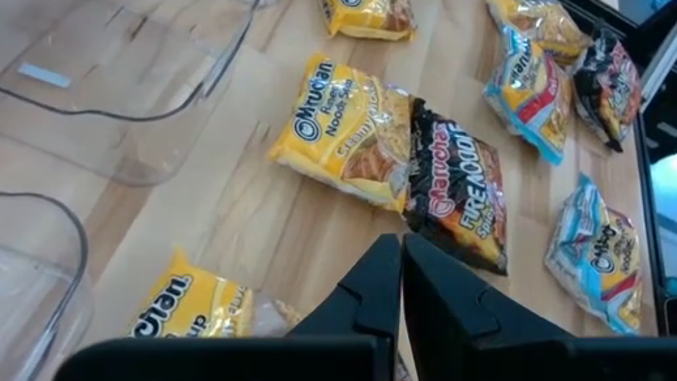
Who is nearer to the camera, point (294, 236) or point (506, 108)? point (294, 236)
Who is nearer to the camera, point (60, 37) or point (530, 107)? point (60, 37)
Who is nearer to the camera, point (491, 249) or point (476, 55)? point (491, 249)
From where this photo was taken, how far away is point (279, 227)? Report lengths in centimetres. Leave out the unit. 33.2
